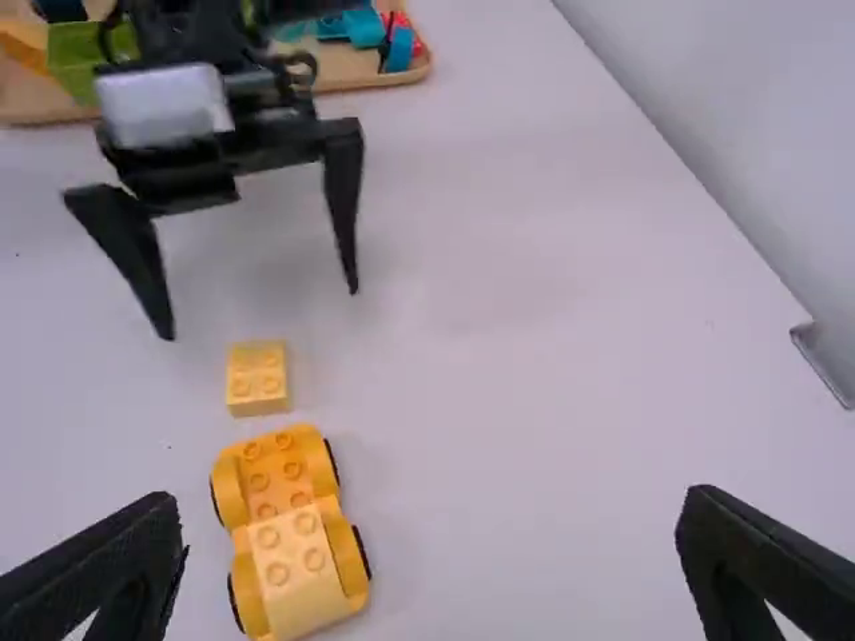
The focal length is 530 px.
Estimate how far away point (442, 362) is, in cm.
33.0
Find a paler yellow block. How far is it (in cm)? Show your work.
Position in the image: (257, 370)
Endpoints: (253, 342), (259, 414)
Size in pixels = √((259 − 253)² + (414 − 342)²) = 72 px
Real size ≈ 4.2 cm
Distance = focal length × real size ÷ size in pixels = 530 × 4.2 ÷ 72 = 30.9 cm
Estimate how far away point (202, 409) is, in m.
0.297
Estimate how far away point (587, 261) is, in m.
0.392
